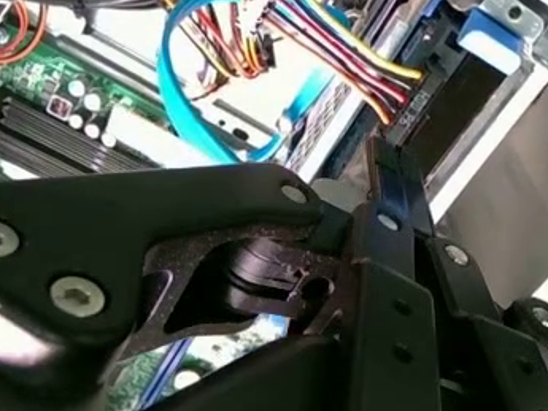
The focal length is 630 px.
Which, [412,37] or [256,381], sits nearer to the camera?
[256,381]

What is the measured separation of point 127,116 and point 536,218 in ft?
0.674

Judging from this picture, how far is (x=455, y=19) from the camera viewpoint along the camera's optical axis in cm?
16.7

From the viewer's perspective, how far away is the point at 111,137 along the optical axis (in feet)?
1.090

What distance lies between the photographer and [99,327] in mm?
71

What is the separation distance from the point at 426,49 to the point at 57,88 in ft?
0.731

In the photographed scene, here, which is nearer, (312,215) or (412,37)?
(312,215)

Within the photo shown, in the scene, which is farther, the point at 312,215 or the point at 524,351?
the point at 312,215

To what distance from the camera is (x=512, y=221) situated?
0.269 metres

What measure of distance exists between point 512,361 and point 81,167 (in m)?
0.295

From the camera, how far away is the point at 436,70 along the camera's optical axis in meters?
0.163

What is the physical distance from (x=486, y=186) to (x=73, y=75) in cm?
21.7

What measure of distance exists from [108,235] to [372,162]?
0.081m

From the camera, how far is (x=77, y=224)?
8.4cm

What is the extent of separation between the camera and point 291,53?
1.049 feet

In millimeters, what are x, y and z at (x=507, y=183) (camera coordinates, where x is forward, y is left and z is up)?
(292, -112, 11)

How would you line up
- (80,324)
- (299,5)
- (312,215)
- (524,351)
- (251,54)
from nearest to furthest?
(80,324) → (524,351) → (312,215) → (299,5) → (251,54)

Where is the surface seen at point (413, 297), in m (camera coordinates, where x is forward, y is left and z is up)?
(0.097, -0.022, -0.014)

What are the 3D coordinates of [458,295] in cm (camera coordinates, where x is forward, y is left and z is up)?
(11.2, -3.4, -1.7)

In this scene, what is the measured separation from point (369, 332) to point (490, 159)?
263 mm

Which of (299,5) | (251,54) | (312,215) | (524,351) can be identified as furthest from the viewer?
(251,54)

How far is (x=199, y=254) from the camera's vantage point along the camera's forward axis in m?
0.101

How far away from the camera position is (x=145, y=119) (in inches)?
13.07
